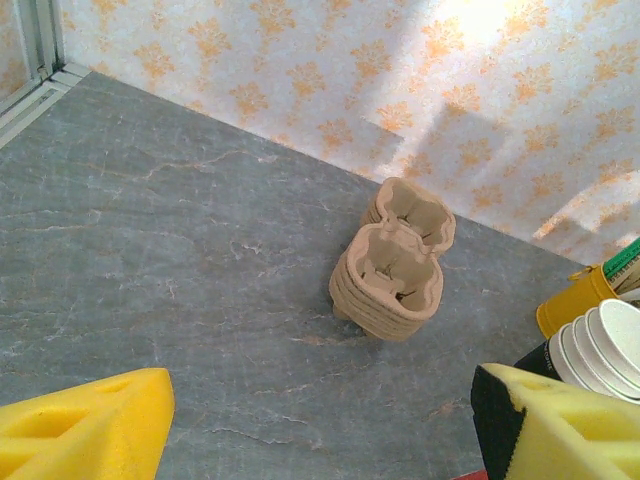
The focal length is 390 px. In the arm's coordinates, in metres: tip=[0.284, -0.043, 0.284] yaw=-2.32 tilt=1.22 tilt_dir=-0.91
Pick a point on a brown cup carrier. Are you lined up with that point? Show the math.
Brown cup carrier: pixel (393, 262)
Where the gripper would land if it went straight down: below the image
Gap right in the image ≈ 0.175 m
Gap up in the image ≈ 0.243 m
Image right, in the arm's axes = (cos(yaw), sin(yaw)) = (cos(-2.32), sin(-2.32)) = (-0.681, -0.732)
Image up, in the arm's axes = (-sin(yaw), cos(yaw)) = (0.732, -0.681)
Move = gap right × image right + gap up × image up = 0.175 × (-0.681, -0.732) + 0.243 × (0.732, -0.681) = (0.059, -0.294) m
Goal = tip + move = (0.284, -0.043) + (0.059, -0.294) = (0.343, -0.337) m
Length of the move = √(0.059² + (-0.294)²) = 0.300 m
Lined up (within 0.02 m)? 0.300 ≥ 0.02, so no
